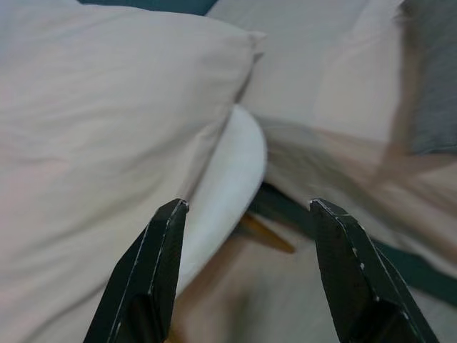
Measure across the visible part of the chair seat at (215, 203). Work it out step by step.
Actual span ≈ 7.2 cm
Edges: (194, 194), (241, 216)
Span in the image = √((241 − 194)² + (216 − 194)²) = 52 px
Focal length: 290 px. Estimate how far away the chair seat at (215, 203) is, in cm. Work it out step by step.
Distance = focal length × actual span ÷ span in the image = 290 × 7.2 ÷ 52 = 40.2 cm
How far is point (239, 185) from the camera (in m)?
0.416
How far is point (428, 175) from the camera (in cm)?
32.6
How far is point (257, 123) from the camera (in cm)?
48.1
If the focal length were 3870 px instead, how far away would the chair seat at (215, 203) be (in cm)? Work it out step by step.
Distance = focal length × actual span ÷ span in the image = 3870 × 7.2 ÷ 52 = 535.8 cm
